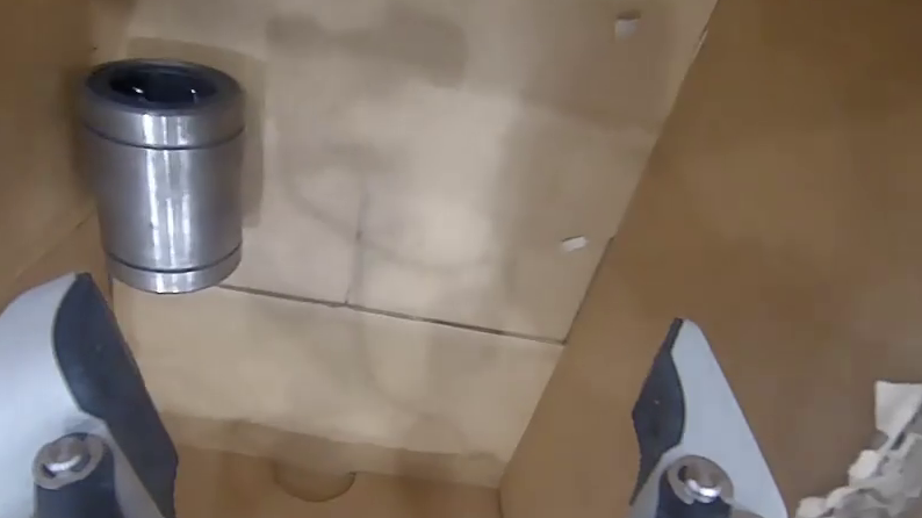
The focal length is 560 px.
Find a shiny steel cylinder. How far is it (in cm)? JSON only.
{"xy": [166, 188], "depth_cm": 17.8}
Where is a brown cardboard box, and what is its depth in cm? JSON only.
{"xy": [862, 156], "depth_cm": 12.6}
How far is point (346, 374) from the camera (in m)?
0.293
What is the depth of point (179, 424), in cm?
31.2
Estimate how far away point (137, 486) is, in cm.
8.4
